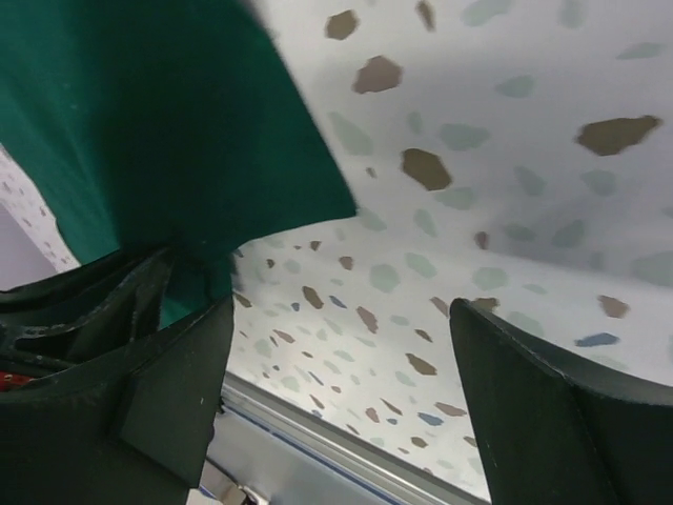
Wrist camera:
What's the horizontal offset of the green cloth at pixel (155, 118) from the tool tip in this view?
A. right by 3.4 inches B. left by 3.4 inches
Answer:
B. left by 3.4 inches
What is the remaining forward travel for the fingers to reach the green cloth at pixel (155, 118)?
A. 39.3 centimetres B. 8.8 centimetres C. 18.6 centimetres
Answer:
B. 8.8 centimetres
